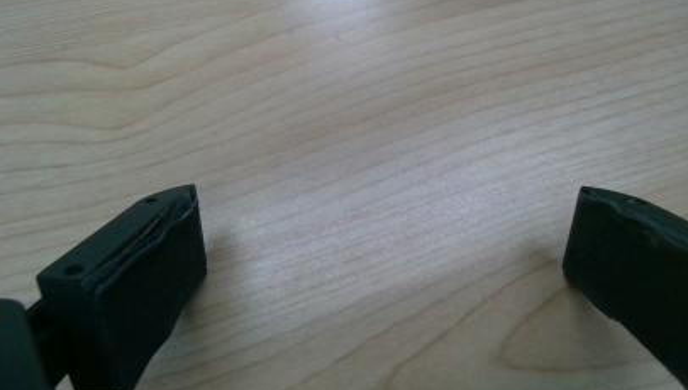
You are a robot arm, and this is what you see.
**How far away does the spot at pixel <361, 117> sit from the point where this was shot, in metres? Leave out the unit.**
0.116

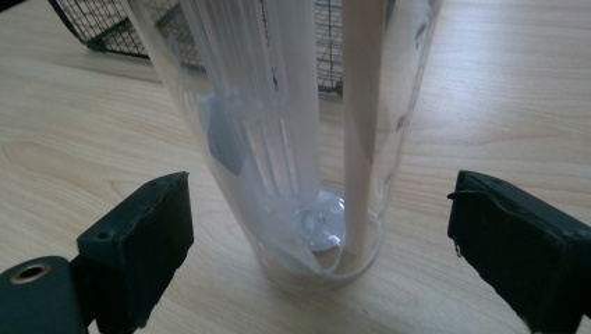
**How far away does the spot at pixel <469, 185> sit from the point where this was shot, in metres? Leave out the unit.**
0.083

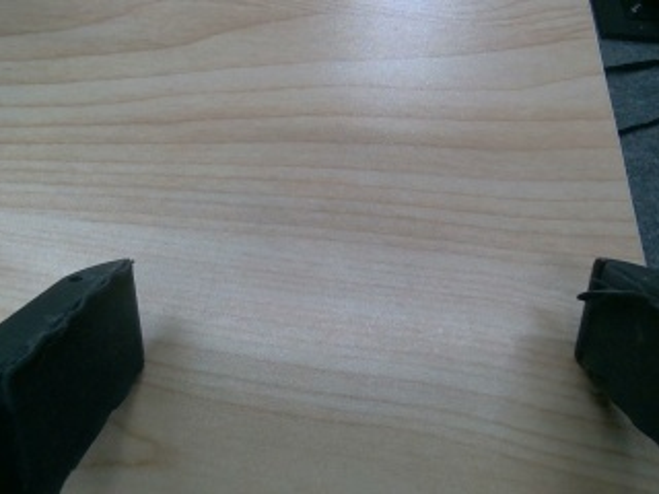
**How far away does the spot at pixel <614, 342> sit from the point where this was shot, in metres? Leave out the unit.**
0.075

